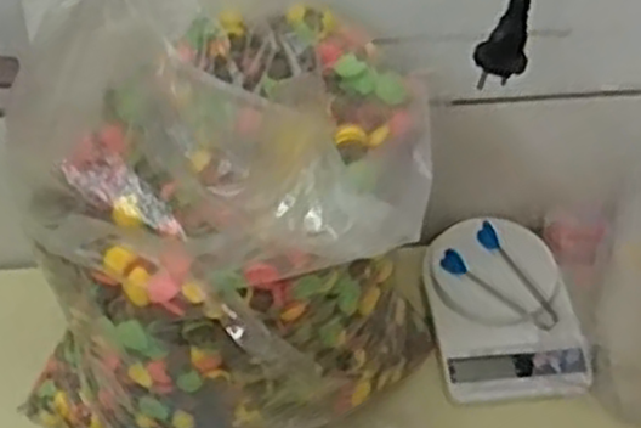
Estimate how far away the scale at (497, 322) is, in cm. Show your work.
Opposite edges: (501, 217), (501, 403)
Real size ~ 16.6 cm
Size in pixels = 403 - 217 = 186 px
Focal length ~ 930 px
Depth = focal length * real size / size in pixels = 930 * 16.6 / 186 = 83.0 cm
